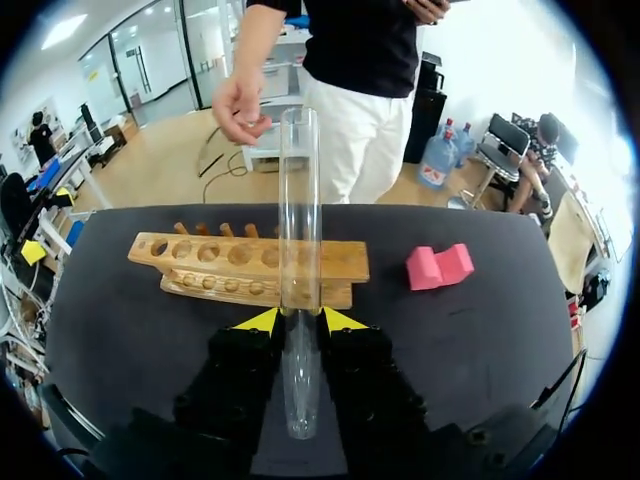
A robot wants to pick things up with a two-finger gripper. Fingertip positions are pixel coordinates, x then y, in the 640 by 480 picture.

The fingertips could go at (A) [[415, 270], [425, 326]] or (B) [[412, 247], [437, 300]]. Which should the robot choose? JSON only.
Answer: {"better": "B", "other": "finger_hits_object"}

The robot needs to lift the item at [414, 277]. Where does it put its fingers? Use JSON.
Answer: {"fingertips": [[426, 296], [442, 248]]}

